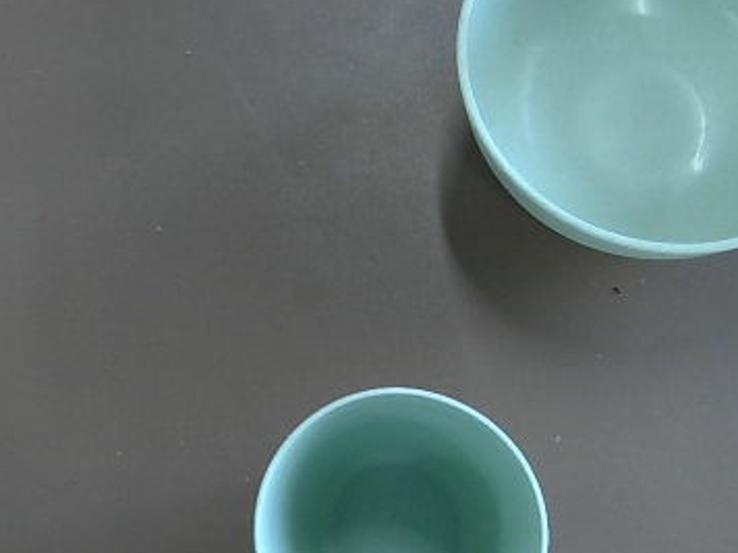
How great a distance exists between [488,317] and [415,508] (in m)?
0.074

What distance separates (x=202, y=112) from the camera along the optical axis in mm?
371

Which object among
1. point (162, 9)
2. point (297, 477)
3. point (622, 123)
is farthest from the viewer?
point (162, 9)

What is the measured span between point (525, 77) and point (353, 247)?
0.285ft

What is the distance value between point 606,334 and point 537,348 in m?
0.025

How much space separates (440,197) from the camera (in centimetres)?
36.1

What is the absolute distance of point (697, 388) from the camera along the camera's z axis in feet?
1.120

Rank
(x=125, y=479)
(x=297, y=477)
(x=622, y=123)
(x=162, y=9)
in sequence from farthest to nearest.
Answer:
(x=162, y=9) > (x=622, y=123) > (x=125, y=479) > (x=297, y=477)

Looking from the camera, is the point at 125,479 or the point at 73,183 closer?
the point at 125,479

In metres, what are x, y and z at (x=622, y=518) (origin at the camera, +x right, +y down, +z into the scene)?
(0.088, 0.084, 0.330)

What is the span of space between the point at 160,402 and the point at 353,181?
0.109m

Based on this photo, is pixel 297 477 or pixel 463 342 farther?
pixel 463 342

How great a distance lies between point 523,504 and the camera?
260 mm

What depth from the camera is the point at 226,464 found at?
33.6 cm

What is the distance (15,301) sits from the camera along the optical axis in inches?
13.87

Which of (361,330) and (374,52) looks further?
(374,52)

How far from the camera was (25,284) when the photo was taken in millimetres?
354

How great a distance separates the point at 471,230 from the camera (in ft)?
1.173

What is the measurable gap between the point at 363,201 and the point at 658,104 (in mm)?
112

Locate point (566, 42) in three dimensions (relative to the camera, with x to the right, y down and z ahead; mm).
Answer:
(72, -85, 359)

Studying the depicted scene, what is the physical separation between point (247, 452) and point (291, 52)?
155mm

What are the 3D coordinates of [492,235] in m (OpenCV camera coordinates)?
(0.045, -0.015, 0.357)

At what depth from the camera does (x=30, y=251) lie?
357 millimetres
